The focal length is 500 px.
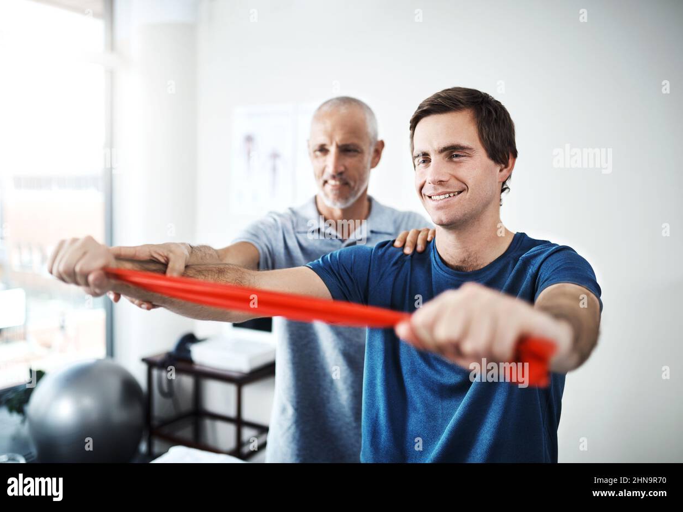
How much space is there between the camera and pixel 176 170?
10.3 feet

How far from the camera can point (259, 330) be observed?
3007 mm

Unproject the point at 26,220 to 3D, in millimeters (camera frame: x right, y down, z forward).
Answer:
(-1924, -220, 3017)

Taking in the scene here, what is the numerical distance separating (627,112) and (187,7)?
2521mm

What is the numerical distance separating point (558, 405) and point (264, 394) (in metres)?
2.11

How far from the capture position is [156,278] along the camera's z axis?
1074 mm

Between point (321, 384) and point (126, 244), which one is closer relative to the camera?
point (321, 384)

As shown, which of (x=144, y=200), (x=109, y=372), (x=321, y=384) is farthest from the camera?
(x=144, y=200)

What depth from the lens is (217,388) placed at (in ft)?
10.7

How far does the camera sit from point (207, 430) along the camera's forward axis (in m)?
3.34

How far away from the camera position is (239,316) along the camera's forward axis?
1.31 m

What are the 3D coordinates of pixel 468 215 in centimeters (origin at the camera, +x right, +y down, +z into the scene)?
(31, -10, 121)

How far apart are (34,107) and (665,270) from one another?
3415 mm

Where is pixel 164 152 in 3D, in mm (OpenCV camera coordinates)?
(-1124, -656, 3136)

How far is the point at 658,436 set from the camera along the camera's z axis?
1.89 metres

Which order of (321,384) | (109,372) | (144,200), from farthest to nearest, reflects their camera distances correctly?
(144,200) → (109,372) → (321,384)

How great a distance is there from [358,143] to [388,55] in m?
0.83

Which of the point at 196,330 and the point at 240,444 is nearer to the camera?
the point at 240,444

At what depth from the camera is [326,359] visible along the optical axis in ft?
5.55

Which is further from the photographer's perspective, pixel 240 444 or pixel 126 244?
pixel 126 244

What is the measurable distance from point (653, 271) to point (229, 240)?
2203mm

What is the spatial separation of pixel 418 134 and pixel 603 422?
4.82 feet

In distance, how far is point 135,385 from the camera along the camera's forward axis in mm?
2739
